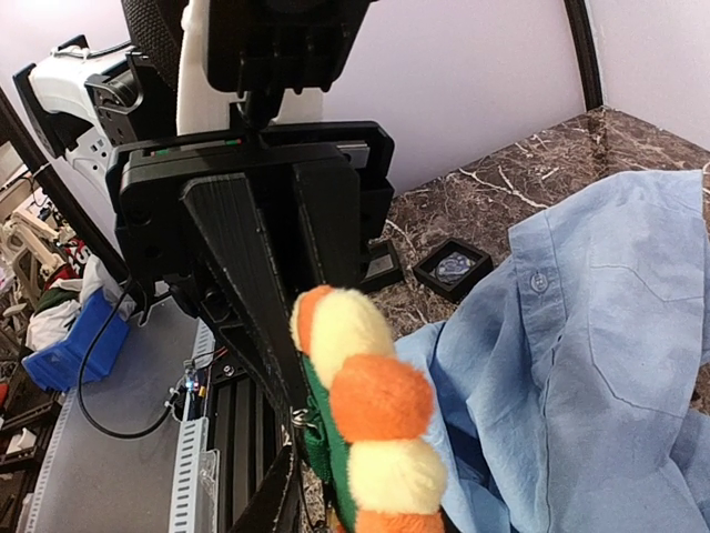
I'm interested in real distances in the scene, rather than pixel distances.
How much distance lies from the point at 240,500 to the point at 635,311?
1.210 feet

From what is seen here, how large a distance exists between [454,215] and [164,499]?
529mm

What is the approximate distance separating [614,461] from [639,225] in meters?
0.135

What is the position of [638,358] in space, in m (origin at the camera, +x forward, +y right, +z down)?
(0.157, 0.157, 0.049)

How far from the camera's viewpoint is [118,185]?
0.336 ft

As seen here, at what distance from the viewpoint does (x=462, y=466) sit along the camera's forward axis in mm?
251

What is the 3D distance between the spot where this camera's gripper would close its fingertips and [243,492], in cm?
30.8

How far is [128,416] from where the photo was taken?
19.14 inches

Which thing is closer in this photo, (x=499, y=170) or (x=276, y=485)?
(x=276, y=485)

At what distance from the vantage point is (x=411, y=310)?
427 mm

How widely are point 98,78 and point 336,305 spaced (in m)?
0.228

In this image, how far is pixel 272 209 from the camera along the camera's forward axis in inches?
4.36

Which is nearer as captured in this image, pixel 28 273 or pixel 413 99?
pixel 413 99

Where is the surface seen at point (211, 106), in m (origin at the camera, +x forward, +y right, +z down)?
(0.110, -0.043, -0.052)

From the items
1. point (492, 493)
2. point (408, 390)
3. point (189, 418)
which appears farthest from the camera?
point (189, 418)

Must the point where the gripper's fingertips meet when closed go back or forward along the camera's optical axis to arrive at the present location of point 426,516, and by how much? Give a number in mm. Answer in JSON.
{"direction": "back", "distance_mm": 45}

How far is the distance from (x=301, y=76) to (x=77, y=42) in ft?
1.281

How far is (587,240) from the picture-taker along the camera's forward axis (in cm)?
20.7

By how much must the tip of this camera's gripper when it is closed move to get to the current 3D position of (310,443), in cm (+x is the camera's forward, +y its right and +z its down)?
(-1.7, -0.8, -1.4)

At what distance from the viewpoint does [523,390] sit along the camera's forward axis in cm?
21.7

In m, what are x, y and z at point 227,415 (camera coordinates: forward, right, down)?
(0.413, -0.138, 0.176)

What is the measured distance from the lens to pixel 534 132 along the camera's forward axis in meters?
0.631

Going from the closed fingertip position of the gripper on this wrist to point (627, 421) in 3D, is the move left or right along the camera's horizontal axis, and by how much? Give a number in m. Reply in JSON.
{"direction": "right", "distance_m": 0.137}

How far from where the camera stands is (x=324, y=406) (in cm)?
7.5

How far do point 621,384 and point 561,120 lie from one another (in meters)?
0.660

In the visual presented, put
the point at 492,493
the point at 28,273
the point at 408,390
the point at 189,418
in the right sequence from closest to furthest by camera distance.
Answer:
the point at 408,390 → the point at 492,493 → the point at 189,418 → the point at 28,273

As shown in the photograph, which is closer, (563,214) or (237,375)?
(563,214)
